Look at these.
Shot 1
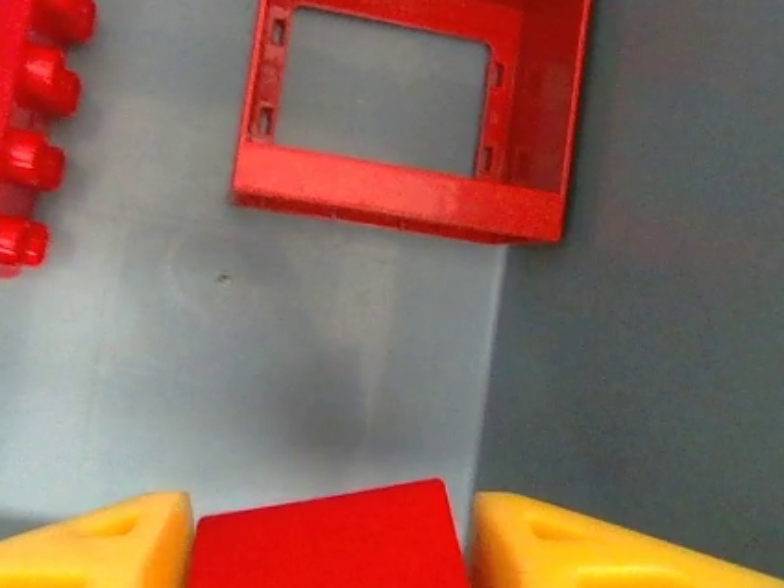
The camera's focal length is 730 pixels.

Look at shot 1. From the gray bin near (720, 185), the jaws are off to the left as seen in the photo.
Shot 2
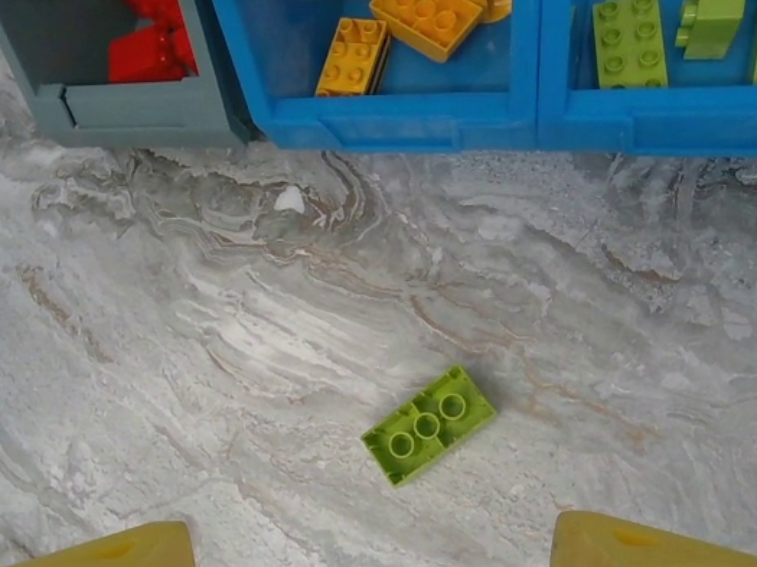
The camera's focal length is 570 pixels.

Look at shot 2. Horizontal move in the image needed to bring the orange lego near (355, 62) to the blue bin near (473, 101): right.
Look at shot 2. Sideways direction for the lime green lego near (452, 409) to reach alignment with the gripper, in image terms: left.
